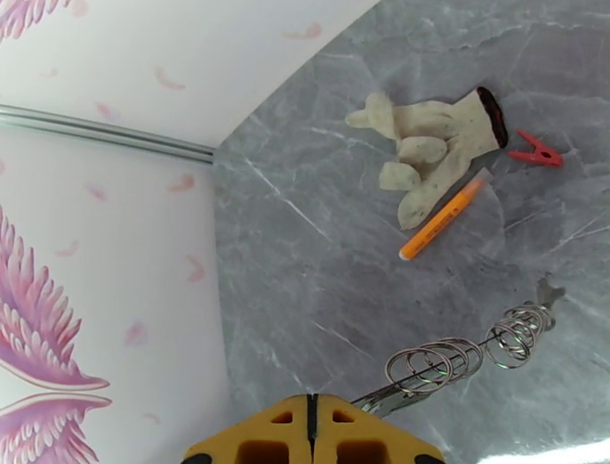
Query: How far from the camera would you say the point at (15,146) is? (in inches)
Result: About 23.4 in from the camera.
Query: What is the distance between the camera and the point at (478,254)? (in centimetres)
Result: The point at (478,254) sits about 33.9 cm away.
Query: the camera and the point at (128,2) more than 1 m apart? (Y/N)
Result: N
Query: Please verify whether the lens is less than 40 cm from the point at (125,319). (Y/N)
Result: N
